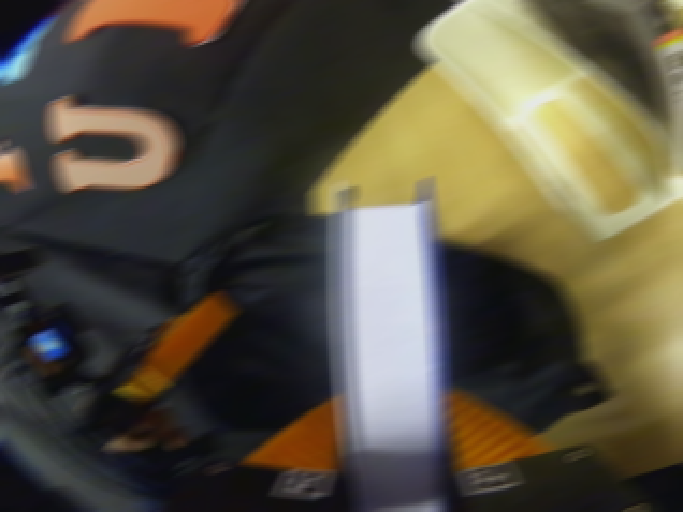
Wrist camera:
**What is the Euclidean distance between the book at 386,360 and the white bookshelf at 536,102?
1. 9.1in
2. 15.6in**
2.

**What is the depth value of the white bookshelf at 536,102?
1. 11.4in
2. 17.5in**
1.

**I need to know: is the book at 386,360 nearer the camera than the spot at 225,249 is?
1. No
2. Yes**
2.

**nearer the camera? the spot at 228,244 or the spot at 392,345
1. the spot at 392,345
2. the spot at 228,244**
1.

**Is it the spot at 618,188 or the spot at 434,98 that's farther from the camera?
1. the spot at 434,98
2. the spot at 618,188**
1.

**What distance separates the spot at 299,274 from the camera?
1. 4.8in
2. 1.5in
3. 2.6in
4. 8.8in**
4.

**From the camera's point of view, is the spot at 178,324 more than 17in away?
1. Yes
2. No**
2.

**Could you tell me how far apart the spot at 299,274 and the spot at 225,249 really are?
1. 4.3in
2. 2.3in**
2.

